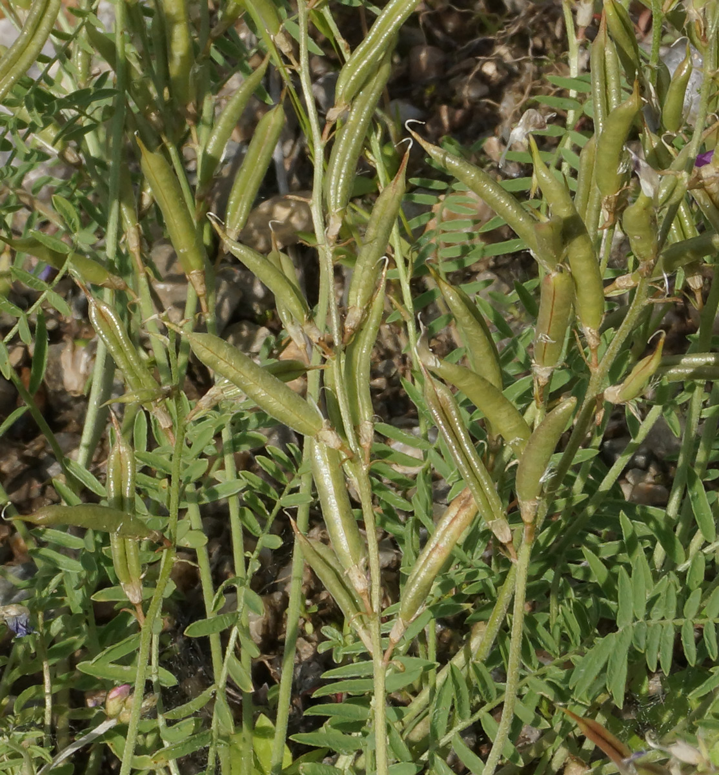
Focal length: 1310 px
Prompt: From the camera's point of view, is the curved seed pod at column 576, row 248 more than 0.06 m away?
Response: yep

Prompt: the camera and the green leaf at column 700, row 505 less than 0.09 m apart?
Response: nope

Prompt: How far apart, point to point, are the surface at column 95, row 544 and the green leaf at column 700, row 505?
Response: 0.089 m

Prompt: Give an estimate of the distance between the curved seed pod at column 576, row 248 and the surface at column 163, row 190.
Response: 0.064 m

Prompt: Which lies at the greater depth: the surface at column 432, row 241 or the surface at column 95, row 544?
Response: the surface at column 432, row 241

Prompt: Find the real distance, not the image one, between the surface at column 20, row 59 and the surface at column 432, row 241.
Response: 0.085 m

Prompt: Check whether the distance from the camera to the surface at column 20, row 59 is below 0.3 m.
Response: yep

Prompt: distance from camera to the surface at column 163, row 190?
Response: 0.181 m

